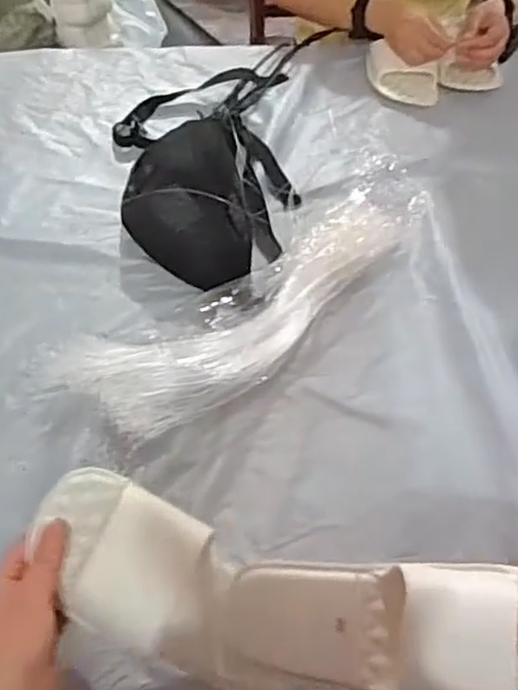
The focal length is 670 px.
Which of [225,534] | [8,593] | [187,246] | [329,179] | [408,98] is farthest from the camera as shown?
[408,98]

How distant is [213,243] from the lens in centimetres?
71.9

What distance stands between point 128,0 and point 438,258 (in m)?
0.882

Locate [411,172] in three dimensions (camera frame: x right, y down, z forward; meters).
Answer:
(0.199, -0.228, 0.872)

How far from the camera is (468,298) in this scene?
74.4 cm

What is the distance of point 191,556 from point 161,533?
2.9 cm

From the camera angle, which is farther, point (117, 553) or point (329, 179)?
point (329, 179)

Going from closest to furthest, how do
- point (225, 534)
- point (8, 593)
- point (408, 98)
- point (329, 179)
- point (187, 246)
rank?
point (8, 593) < point (225, 534) < point (187, 246) < point (329, 179) < point (408, 98)

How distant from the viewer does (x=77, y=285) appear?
740mm

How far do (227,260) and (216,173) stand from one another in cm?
11.1

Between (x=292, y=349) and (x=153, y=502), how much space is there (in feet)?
0.911

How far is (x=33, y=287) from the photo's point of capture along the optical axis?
2.418 feet

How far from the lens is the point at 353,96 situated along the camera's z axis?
0.965 metres

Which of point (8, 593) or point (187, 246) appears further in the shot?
point (187, 246)

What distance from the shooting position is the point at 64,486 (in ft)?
1.565

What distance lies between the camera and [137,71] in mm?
990

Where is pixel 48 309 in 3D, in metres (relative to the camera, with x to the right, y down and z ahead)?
(-0.231, -0.040, 0.720)

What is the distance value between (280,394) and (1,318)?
1.015 ft

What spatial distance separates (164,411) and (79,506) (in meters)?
0.165

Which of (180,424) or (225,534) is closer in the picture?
(225,534)

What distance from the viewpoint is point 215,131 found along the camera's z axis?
791mm

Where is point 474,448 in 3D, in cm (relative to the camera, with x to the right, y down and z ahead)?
(20.2, 9.6, 63.8)

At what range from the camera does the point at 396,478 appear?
24.35 inches
